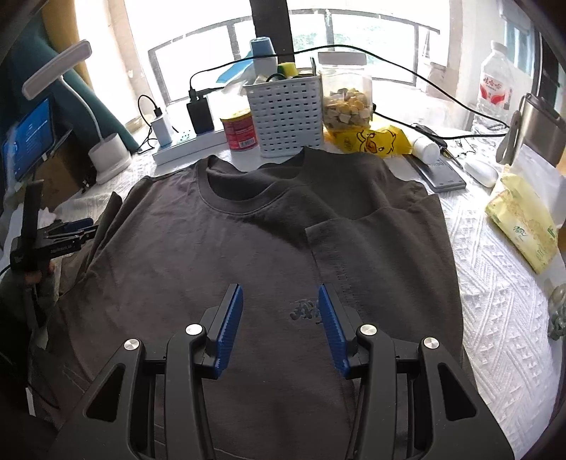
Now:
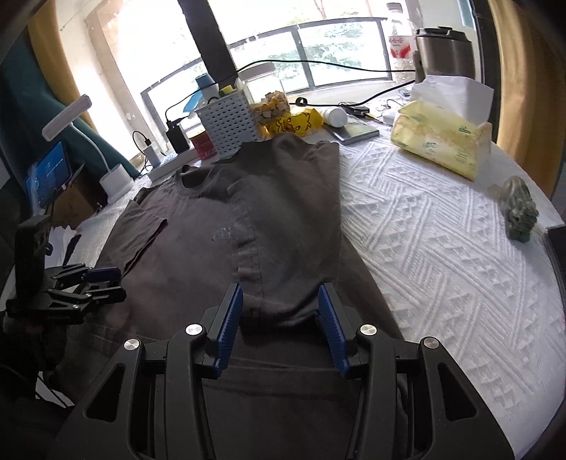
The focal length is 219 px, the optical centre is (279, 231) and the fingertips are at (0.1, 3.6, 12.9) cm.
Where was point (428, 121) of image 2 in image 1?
[521, 202]
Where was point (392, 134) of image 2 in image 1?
[488, 202]
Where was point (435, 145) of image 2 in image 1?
[523, 233]
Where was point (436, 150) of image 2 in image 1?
[524, 239]
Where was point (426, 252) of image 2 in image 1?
[506, 352]
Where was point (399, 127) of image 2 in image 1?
[500, 200]
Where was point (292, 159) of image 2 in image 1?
[390, 203]
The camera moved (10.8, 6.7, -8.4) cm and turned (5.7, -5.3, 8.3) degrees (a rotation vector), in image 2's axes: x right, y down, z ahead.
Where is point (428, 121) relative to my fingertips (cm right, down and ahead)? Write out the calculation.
Match in image 1: (521, 202)
Lens distortion: too large to triangulate
Estimated depth: about 18.8 cm
Right of the camera: about 17.3 cm
Down from the camera: about -12.8 cm
From the fingertips = (right, down, depth) - fingertips = (17.3, -12.8, 18.8) - (0.1, 3.6, 12.9) = (17.2, -16.4, 5.9) cm
Between the fingers? no
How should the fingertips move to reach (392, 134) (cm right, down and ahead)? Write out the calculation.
Match in image 1: (488, 202)
Lens distortion: too large to triangulate
Estimated depth: about 22.5 cm
Right of the camera: about 13.8 cm
Down from the camera: about -11.9 cm
From the fingertips = (right, down, depth) - fingertips = (13.8, -11.9, 22.5) - (0.1, 3.6, 12.9) = (13.7, -15.5, 9.6) cm
Between the fingers? no
